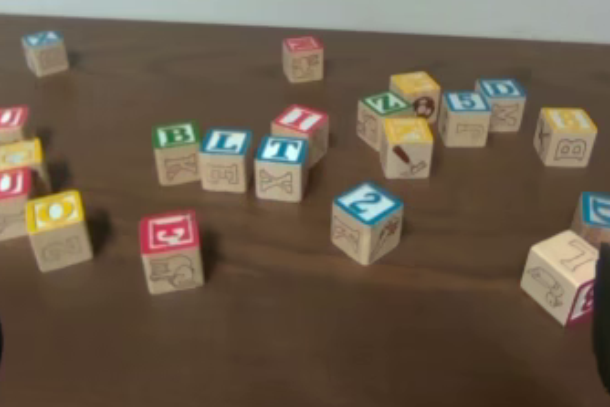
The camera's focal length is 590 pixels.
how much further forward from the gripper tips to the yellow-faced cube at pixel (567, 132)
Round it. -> 0.29 metres.
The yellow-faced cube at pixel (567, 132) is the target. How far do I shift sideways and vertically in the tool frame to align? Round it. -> Right by 0.18 metres and down by 0.10 metres.
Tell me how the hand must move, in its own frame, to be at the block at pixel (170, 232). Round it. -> Left by 0.07 metres, down by 0.11 metres and forward by 0.19 metres.
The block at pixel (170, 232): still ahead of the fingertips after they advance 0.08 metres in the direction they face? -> Yes.
